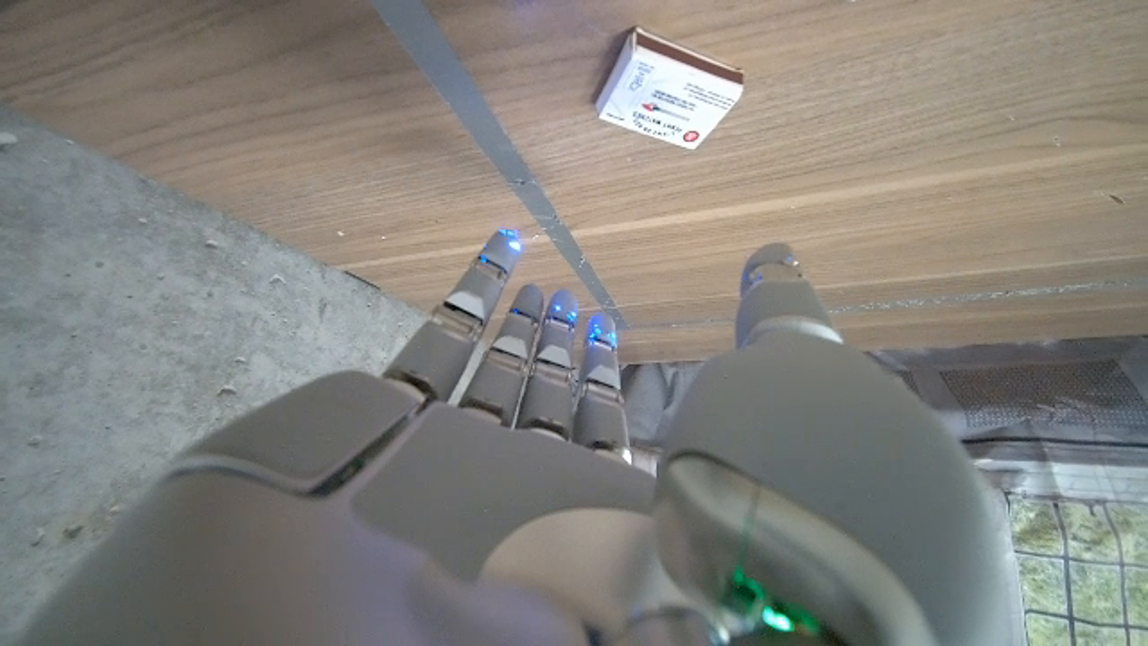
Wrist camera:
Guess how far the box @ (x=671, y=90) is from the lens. 175 mm from the camera.
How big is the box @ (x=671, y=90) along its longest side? around 57 mm
